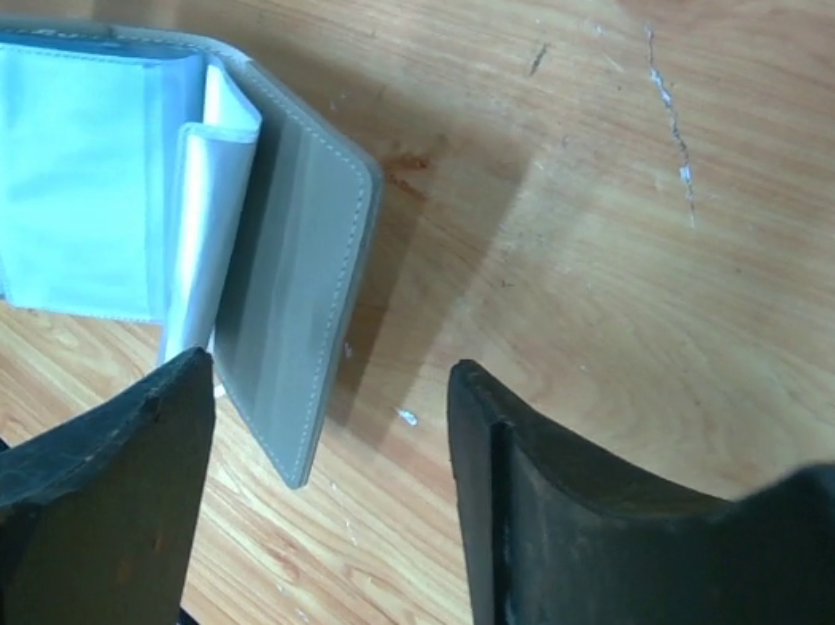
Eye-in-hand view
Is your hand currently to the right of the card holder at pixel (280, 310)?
yes
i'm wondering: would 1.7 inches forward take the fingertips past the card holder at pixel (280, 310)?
yes
